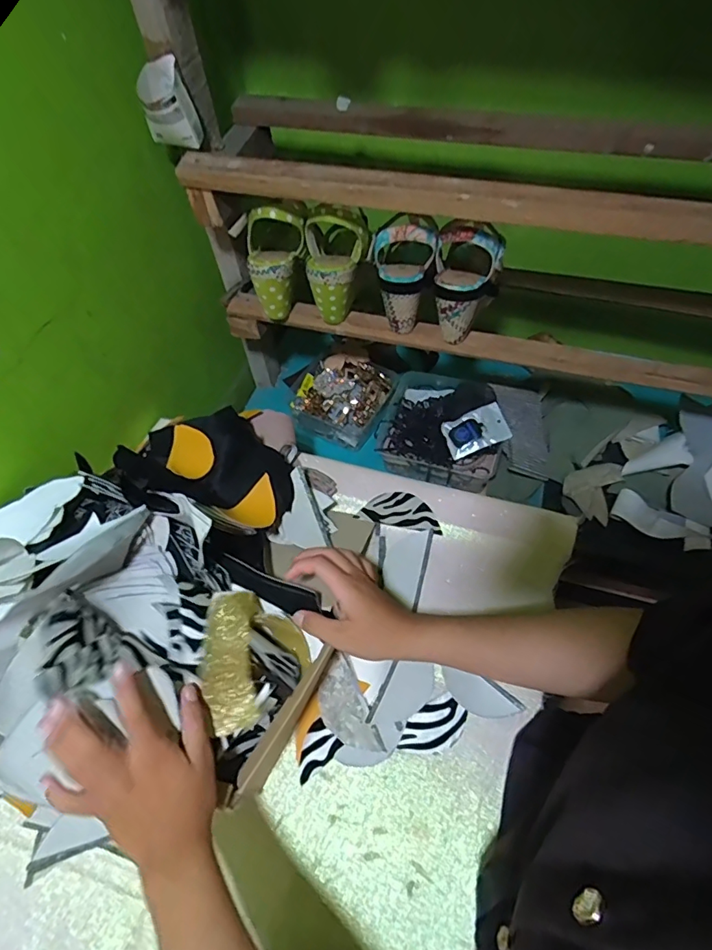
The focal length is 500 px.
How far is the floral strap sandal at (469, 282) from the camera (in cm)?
63.9
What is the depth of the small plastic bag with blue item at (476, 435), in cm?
81.6
